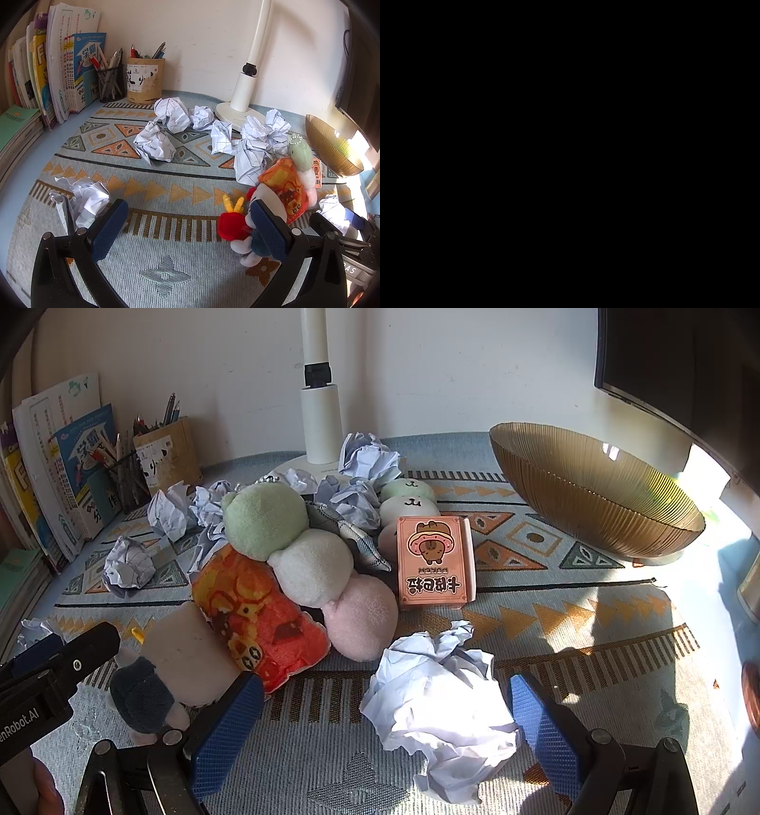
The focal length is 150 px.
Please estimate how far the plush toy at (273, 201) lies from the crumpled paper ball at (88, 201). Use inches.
6.9 in
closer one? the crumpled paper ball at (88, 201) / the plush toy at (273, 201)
The crumpled paper ball
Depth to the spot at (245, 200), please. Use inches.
6.8 in
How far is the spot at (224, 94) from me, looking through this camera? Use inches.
15.8 in
